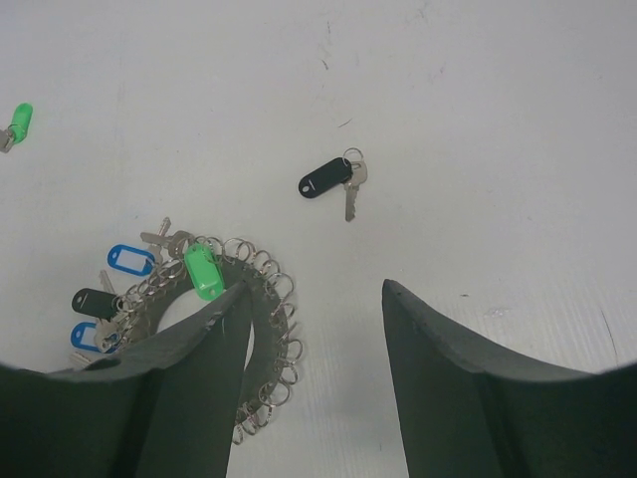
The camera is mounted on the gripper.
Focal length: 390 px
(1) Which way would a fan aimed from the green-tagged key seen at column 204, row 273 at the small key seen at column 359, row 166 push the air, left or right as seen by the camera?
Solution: right
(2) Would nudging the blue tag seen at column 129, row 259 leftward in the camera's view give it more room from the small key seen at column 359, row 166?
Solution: yes
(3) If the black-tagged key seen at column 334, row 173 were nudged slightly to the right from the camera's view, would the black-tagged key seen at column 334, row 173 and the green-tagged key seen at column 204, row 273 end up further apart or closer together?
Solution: further apart
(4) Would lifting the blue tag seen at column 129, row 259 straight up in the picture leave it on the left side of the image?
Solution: yes
